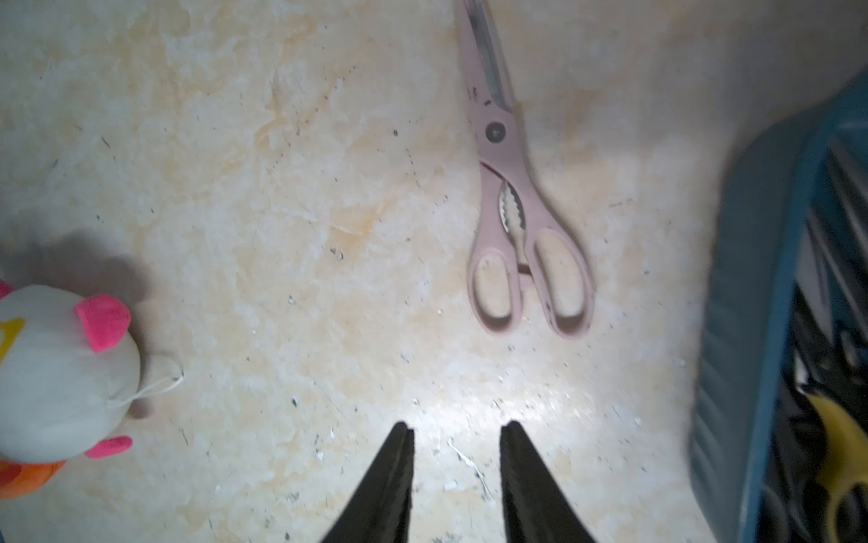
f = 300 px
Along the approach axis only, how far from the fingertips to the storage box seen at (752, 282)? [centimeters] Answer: 5.2 cm.
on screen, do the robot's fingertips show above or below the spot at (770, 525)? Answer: Above.
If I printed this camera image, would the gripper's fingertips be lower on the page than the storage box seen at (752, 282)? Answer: Yes.
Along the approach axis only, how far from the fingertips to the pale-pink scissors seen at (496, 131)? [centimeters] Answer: 13.0 cm.
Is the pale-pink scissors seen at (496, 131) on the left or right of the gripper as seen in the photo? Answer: Right.
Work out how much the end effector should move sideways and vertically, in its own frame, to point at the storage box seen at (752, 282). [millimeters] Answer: Right by 132 mm and up by 25 mm.
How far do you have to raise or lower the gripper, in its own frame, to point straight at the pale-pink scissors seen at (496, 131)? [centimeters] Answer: Up by 7.5 cm.
